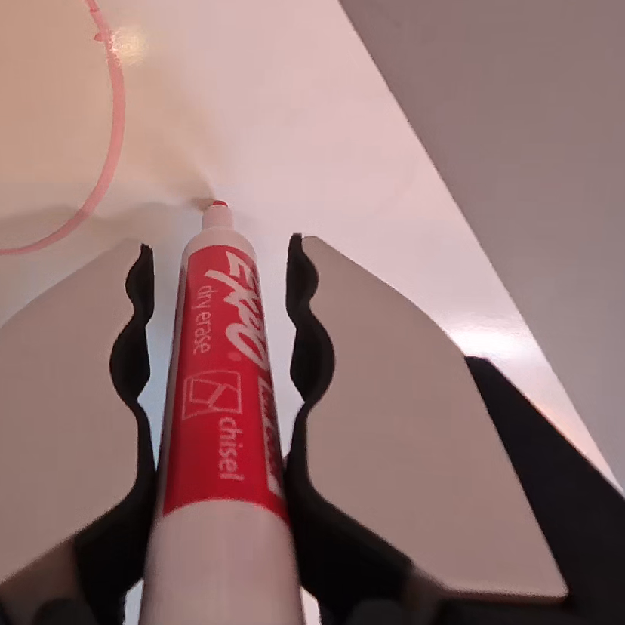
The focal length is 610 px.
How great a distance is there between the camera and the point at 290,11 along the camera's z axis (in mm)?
157

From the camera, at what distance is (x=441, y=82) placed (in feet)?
0.554

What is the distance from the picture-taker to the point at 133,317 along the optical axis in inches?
3.89

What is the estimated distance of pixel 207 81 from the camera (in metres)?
0.155

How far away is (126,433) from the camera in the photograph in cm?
7.8

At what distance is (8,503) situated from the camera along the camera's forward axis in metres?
0.067

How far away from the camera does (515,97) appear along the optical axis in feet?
0.570
